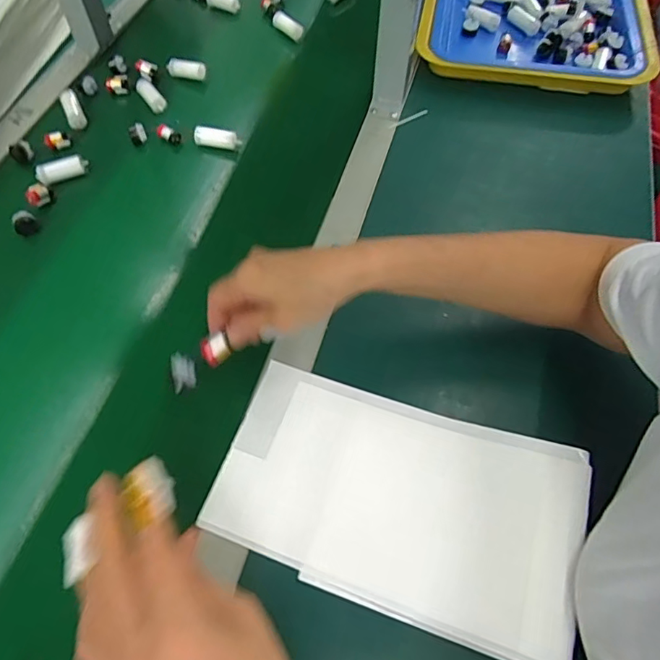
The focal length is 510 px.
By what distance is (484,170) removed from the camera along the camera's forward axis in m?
0.58

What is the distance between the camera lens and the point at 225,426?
517 millimetres

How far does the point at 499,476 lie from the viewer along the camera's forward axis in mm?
410

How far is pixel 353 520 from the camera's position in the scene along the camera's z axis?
407 mm

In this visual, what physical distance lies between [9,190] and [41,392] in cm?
28.0

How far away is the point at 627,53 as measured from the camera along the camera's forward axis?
626 mm

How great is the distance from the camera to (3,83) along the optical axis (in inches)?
26.42

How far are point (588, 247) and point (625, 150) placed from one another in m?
0.28

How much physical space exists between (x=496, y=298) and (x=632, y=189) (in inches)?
11.28

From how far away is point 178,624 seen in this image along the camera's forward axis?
0.797ft

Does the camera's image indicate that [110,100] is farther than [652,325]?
Yes

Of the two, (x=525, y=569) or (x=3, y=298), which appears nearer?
(x=525, y=569)

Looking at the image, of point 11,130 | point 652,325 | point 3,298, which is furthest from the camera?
point 11,130

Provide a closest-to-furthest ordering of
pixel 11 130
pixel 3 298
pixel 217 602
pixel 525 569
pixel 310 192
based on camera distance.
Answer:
pixel 217 602
pixel 525 569
pixel 3 298
pixel 11 130
pixel 310 192

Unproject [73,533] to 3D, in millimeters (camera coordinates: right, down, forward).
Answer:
(-146, 115, 293)

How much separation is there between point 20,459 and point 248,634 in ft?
0.94

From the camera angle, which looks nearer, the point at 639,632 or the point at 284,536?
the point at 639,632

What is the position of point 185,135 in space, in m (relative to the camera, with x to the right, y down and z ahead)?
(-0.181, -0.244, 0.624)

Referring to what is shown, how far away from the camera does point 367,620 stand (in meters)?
0.37

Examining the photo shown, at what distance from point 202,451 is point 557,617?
1.045 feet

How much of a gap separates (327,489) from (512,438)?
0.15m

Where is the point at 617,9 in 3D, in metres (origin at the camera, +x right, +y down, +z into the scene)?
(0.392, -0.439, 0.694)

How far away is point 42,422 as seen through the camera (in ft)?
1.47
